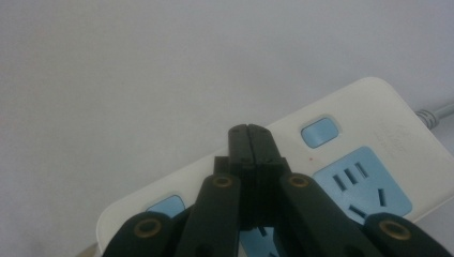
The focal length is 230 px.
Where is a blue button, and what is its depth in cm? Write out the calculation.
Pixel: (320, 131)
Edges: (304, 139), (335, 124)
Size in the image = sqrt((335 - 304)^2 + (139 - 124)^2) = 34 px
Physical size: about 1.8 cm
Distance from the camera = focal length * physical size / size in the image = 230 * 1.8 / 34 = 12.2 cm
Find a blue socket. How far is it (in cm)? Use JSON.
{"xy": [364, 185], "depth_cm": 10.7}
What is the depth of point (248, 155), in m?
0.080
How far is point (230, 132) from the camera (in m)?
0.096
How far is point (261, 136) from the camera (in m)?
0.090
